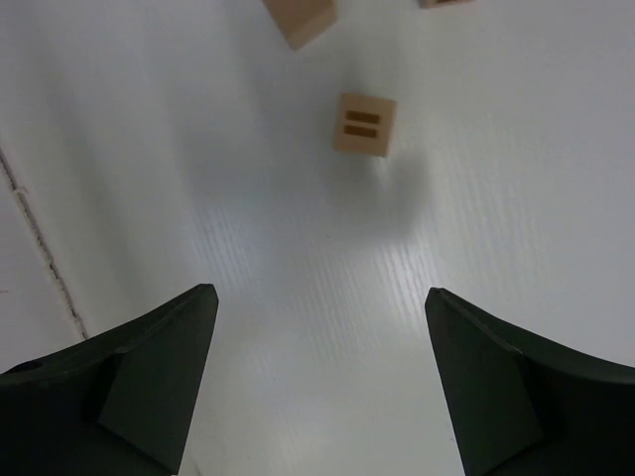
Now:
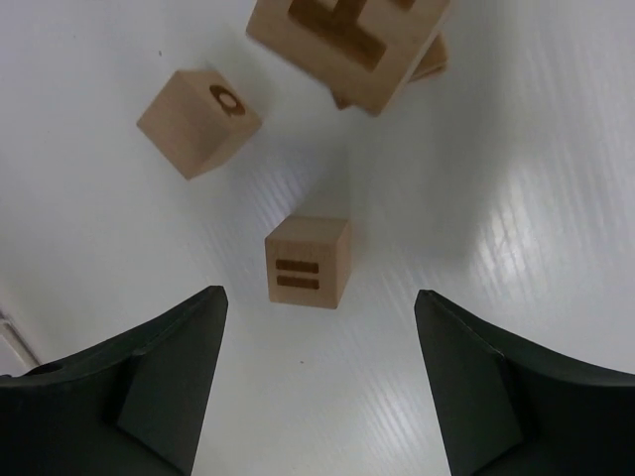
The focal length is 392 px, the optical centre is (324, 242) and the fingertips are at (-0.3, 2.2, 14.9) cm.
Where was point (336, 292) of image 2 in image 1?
[388, 142]
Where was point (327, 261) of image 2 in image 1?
[387, 115]
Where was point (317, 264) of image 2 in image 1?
[379, 116]
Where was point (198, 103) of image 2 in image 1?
out of view
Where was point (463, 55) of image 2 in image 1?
out of view
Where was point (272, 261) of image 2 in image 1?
[342, 112]
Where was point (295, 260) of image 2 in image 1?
[362, 111]
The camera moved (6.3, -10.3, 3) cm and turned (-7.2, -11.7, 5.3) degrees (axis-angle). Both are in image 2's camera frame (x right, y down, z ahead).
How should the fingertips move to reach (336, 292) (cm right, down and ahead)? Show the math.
Match in image 1: (388, 142)
Lens distortion: small
Corrected for the turn = (388, 142) rotated by (7.2, 11.7, -5.3) degrees = (466, 70)
Disparity in y = 70 - 292 = -222 px
Pixels from centre = 70 - 242 = -172 px
Depth = (focal length * move down - pixels from centre * move ahead) / disparity = (392 * (-10.3) - (-172) * 3) / (-222) = (-4037.6 - (-516)) / (-222) = -3521.6 / (-222) = 15.9 cm
Right of the camera = (x - centre x) * depth / focal length = (336 - 324) * 15.9 / 392 = 0.5 cm
Down from the camera = (y - centre y) * depth / focal length = (292 - 242) * 15.9 / 392 = 2.0 cm
From the fingertips = (right, down, depth) - fingertips = (0.5, 2.0, 15.9) - (-0.3, 2.2, 14.9) = (0.8, -0.2, 1.0) cm
Would the fingertips close on that exact spot? maybe
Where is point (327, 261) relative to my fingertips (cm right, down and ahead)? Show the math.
Match in image 1: (387, 115)
Lens distortion: small
Corrected for the turn = (387, 115) rotated by (7.2, 11.7, -5.3) degrees = (463, 39)
Disparity in y = 39 - 261 = -222 px
Pixels from centre = 39 - 242 = -203 px
Depth = (focal length * move down - pixels from centre * move ahead) / disparity = (392 * (-10.3) - (-203) * 3) / (-222) = (-4037.6 - (-609)) / (-222) = -3428.6 / (-222) = 15.4 cm
Right of the camera = (x - centre x) * depth / focal length = (327 - 324) * 15.4 / 392 = 0.1 cm
Down from the camera = (y - centre y) * depth / focal length = (261 - 242) * 15.4 / 392 = 0.7 cm
From the fingertips = (right, down, depth) - fingertips = (0.1, 0.7, 15.4) - (-0.3, 2.2, 14.9) = (0.4, -1.5, 0.5) cm
Would the fingertips close on that exact spot? maybe
